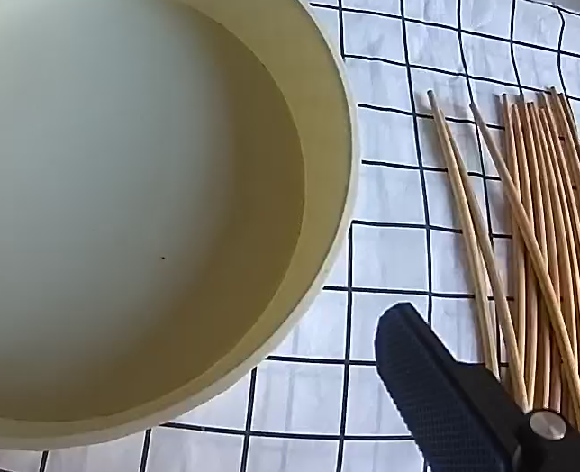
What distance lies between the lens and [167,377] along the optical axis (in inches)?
9.29

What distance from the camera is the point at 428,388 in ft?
0.325

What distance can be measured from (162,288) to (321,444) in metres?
0.111

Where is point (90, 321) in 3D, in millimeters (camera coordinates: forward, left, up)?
(238, 89, -41)

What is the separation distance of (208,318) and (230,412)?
1.97 inches

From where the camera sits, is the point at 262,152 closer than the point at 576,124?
Yes

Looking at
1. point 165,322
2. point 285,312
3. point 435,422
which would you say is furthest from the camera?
point 165,322

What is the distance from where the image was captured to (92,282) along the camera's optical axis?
0.802 feet

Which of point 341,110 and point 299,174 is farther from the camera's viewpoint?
point 299,174

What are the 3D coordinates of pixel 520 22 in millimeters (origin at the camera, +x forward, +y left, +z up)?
(382, -187, 153)

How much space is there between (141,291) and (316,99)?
0.127m

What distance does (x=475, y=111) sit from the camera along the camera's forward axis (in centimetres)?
35.1

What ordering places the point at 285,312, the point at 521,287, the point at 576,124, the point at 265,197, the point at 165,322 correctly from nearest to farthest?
the point at 285,312
the point at 165,322
the point at 265,197
the point at 521,287
the point at 576,124

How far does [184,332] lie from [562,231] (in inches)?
9.68

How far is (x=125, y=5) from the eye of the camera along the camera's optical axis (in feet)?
0.998

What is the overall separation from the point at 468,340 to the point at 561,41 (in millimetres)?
253

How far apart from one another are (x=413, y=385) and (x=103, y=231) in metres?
0.191

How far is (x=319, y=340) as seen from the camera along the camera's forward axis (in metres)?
0.282

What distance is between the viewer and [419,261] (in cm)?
30.8

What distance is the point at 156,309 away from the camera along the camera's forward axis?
0.809ft

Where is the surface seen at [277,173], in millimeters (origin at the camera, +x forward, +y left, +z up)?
(286, 6, 32)

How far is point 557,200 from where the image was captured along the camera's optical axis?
339 millimetres

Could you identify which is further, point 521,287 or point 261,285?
point 521,287
